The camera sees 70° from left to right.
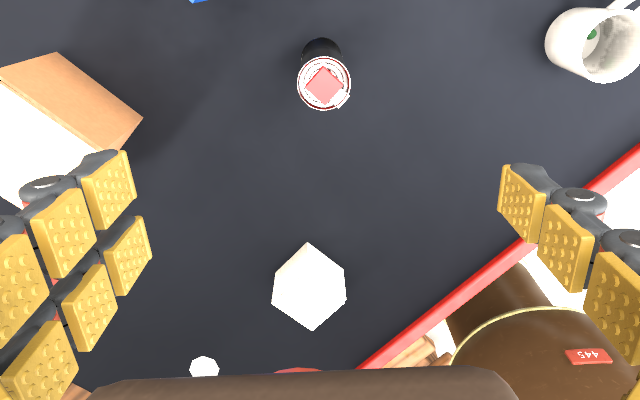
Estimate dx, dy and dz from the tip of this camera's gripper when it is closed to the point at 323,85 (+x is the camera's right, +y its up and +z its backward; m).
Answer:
(0.003, 0.084, -0.171)

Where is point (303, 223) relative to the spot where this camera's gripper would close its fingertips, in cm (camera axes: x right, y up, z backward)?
(-1.9, -2.9, -37.0)

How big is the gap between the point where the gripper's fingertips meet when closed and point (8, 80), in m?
0.332

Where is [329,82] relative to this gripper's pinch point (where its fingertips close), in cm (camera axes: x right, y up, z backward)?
(0.8, 8.6, -17.0)

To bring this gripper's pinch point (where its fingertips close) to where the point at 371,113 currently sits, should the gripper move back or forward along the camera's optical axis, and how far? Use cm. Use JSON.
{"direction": "forward", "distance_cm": 31.2}

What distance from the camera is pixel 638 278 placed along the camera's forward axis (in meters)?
0.101

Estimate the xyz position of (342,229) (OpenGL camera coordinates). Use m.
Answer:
(0.027, -0.035, -0.543)

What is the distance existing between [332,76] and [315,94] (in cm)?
1.8

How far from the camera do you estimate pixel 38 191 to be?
0.128m

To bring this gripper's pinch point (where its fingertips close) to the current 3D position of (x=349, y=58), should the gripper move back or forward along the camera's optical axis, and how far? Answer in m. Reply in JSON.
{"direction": "forward", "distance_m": 0.287}

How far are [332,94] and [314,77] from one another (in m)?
0.018

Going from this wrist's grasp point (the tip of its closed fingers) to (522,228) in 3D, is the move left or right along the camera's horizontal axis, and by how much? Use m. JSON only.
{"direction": "right", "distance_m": 0.067}

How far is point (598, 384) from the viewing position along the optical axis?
2.135 feet

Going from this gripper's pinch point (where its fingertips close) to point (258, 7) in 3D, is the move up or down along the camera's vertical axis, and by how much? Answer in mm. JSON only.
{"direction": "up", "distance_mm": 182}

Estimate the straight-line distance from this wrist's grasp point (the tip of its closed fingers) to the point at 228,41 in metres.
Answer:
0.331

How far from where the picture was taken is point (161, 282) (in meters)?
0.574

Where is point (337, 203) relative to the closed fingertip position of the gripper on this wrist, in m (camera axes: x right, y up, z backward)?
(0.021, -0.006, -0.358)

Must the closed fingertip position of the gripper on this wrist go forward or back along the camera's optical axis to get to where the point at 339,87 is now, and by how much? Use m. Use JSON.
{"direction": "forward", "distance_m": 0.171}

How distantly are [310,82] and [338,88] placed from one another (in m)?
0.021

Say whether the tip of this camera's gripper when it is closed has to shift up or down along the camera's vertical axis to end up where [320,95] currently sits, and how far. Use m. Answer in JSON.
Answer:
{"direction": "up", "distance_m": 0.077}
